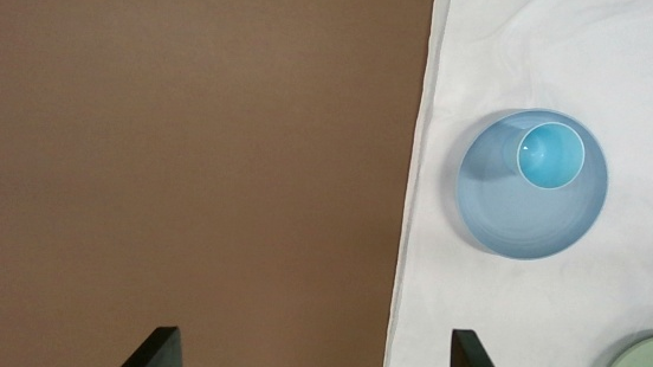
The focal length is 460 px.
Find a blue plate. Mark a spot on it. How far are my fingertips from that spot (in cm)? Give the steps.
Where the fingertips would meet: pixel (315, 356), depth: about 16.4 cm
Blue plate: pixel (500, 206), depth: about 61.1 cm
Ahead = object depth - fingertip depth = 61.1 - 16.4 = 44.7 cm
Right of the fingertips: about 21.9 cm
Down from the fingertips: about -3.0 cm
Total distance = sqrt(ahead^2 + right^2 + down^2) = sqrt(44.7^2 + 21.9^2 + (-3.0)^2) = 49.9 cm
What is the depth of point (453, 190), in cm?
61.3
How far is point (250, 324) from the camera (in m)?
0.649
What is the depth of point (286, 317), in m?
0.648
